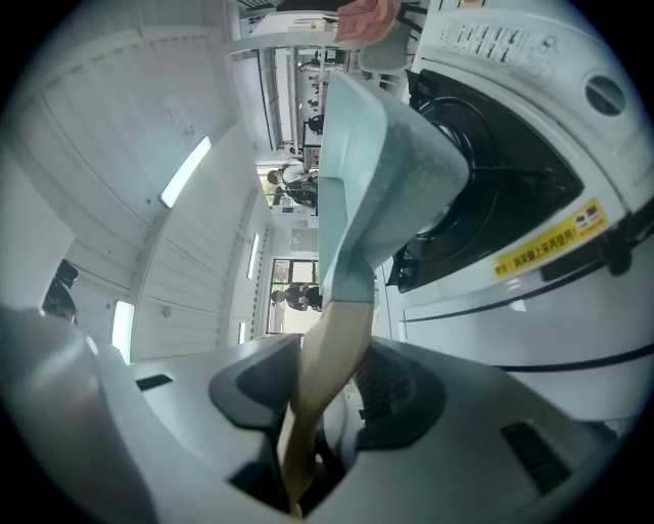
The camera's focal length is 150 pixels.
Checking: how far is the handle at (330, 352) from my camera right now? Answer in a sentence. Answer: Along the camera's viewing axis, the handle at (330, 352) is 0.07 m out.
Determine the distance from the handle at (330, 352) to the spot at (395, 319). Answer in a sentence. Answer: Going straight from the handle at (330, 352) to the spot at (395, 319) covers 0.34 m.
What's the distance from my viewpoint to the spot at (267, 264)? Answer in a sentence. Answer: The distance between the lens and the spot at (267, 264) is 4.73 m.
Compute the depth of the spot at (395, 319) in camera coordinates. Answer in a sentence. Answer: Seen from the camera, the spot at (395, 319) lies at a depth of 0.35 m.
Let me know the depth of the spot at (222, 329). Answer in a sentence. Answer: The distance between the camera and the spot at (222, 329) comes out to 2.46 m.
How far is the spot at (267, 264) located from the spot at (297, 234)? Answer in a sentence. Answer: distance from the spot at (267, 264) to the spot at (297, 234) is roughly 1.38 m
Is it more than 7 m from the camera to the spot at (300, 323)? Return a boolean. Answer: False
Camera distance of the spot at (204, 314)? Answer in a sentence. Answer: From the viewpoint of this photo, the spot at (204, 314) is 2.10 m away.
